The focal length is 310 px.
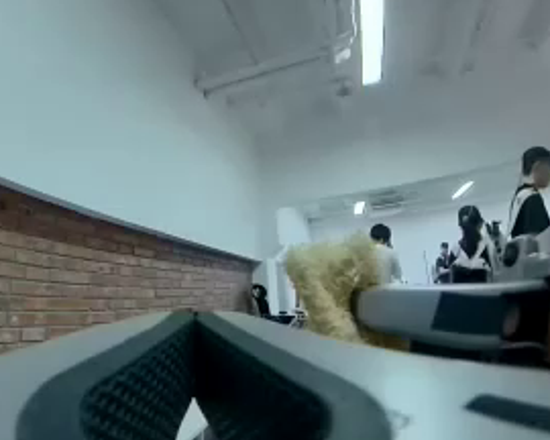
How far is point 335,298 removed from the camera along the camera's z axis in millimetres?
169

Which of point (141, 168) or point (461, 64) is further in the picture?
point (461, 64)

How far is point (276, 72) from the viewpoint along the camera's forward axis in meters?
2.554

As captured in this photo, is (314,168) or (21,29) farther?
(314,168)

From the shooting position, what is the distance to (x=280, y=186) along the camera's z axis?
399.5 centimetres

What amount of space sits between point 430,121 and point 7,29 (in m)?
4.216

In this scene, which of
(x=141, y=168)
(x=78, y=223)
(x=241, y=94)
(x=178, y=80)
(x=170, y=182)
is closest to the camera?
(x=78, y=223)

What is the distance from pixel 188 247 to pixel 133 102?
47.30 inches

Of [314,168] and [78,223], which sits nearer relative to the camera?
[78,223]

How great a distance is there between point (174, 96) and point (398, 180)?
2819mm

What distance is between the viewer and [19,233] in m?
0.912

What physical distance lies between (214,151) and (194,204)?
0.732 metres

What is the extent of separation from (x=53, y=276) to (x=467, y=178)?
443.6cm

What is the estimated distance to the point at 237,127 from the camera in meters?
3.517

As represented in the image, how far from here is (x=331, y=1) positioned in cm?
196.3

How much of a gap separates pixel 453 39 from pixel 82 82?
3.775 metres

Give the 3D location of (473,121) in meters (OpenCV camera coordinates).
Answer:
(2.526, -1.111, 3.601)

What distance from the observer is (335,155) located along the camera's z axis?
3901 mm

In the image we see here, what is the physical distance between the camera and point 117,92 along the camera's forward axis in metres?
1.360

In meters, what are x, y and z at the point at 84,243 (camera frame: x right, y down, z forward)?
(-0.873, 0.139, 1.264)

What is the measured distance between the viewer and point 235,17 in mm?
2152

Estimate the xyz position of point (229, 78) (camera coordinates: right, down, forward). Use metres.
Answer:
(-0.370, -1.259, 2.537)

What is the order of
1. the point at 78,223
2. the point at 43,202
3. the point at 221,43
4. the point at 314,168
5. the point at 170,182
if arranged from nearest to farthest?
the point at 43,202, the point at 78,223, the point at 170,182, the point at 221,43, the point at 314,168
